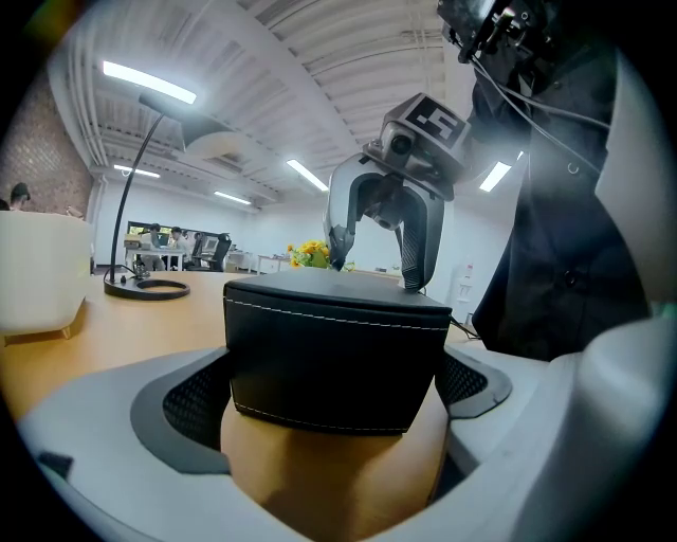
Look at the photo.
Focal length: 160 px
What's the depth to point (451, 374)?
~7.8 cm
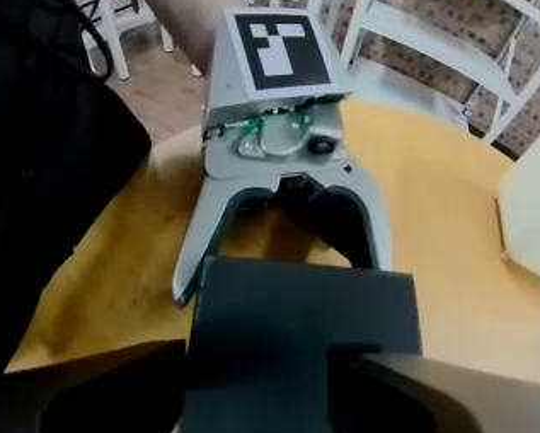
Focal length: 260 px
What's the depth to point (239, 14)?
~12.4 cm
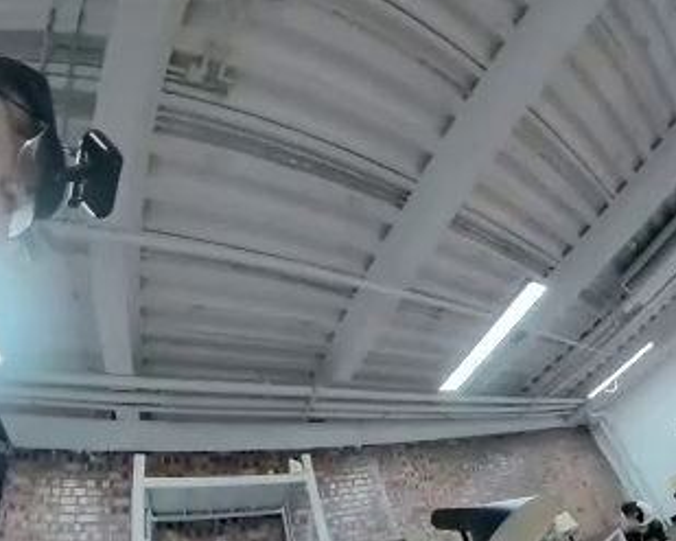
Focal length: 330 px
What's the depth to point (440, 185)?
~221.9 cm
